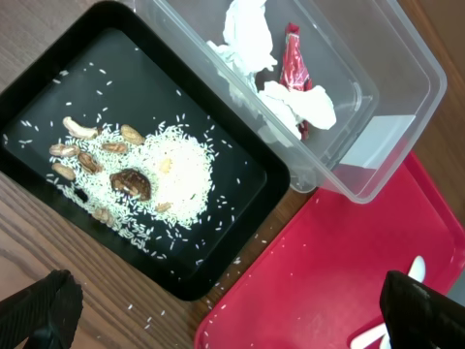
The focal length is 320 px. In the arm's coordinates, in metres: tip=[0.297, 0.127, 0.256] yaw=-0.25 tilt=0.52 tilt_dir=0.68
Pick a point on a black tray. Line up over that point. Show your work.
Black tray: pixel (156, 91)
Where the gripper would land: (151, 195)
Gap right in the image ~ 0.005 m
Gap up in the image ~ 0.113 m
Image right, in the arm's axes = (cos(yaw), sin(yaw)) = (cos(-0.25), sin(-0.25)) = (0.969, -0.247)
Image up, in the arm's axes = (-sin(yaw), cos(yaw)) = (0.247, 0.969)
Move = gap right * image right + gap up * image up = 0.005 * (0.969, -0.247) + 0.113 * (0.247, 0.969) = (0.033, 0.108) m
Goal = tip + move = (0.297, 0.127) + (0.033, 0.108) = (0.330, 0.235) m
Length of the move = sqrt(0.033**2 + 0.108**2) = 0.113 m
Lined up already (within 0.02 m)? 0.113 >= 0.02, so no
